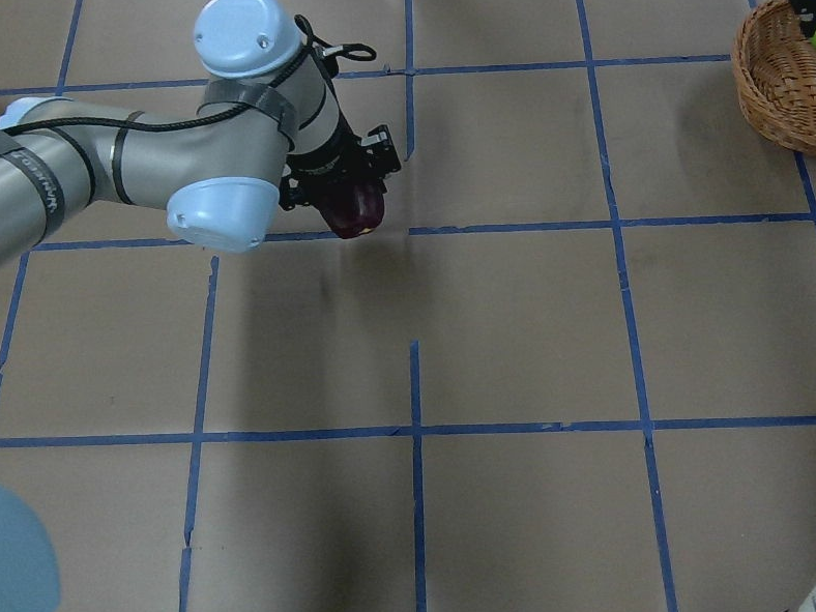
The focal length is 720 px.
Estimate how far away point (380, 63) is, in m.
0.986
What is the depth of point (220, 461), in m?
0.780
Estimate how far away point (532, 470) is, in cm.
76.3
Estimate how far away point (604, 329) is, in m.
0.823
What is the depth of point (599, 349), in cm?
81.0
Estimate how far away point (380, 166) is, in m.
0.792
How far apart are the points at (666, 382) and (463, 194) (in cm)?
32.0
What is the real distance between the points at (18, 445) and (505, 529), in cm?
53.9
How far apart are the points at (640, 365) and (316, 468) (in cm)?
37.3
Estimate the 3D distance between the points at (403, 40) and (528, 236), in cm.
33.7
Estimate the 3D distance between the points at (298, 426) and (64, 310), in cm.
32.3
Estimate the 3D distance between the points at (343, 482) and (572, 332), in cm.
30.3
